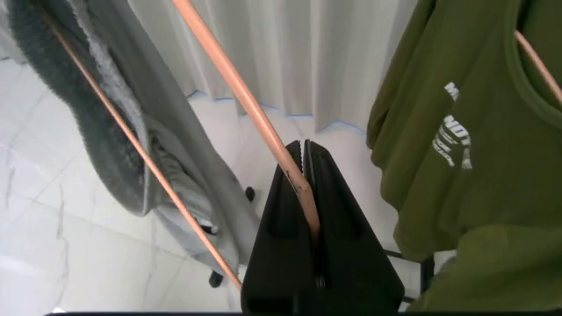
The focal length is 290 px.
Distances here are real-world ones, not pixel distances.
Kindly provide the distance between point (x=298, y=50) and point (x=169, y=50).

Somewhere around 65.2 cm.

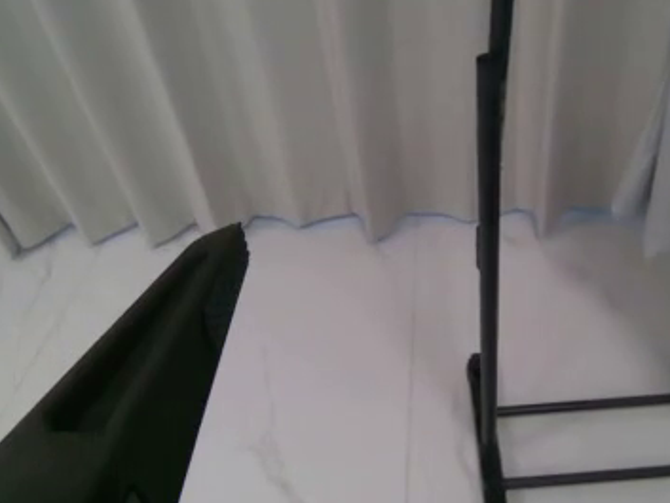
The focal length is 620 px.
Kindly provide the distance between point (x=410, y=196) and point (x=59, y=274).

Somewhere around 88.5 cm.

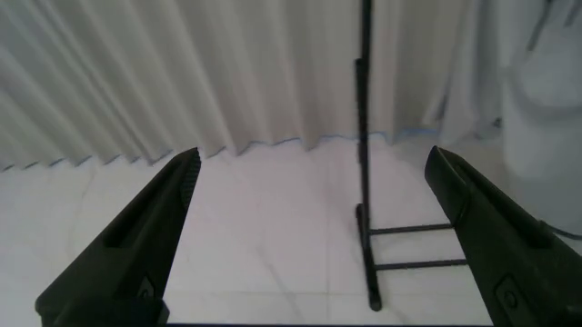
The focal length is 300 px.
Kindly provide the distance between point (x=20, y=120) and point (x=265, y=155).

Somewhere around 133.2 cm.

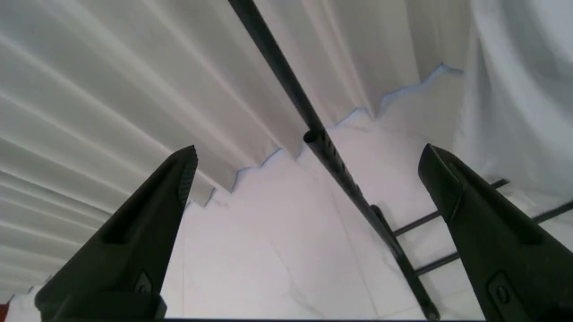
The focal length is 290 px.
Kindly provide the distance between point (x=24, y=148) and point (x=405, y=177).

Somewhere around 140.9 cm.

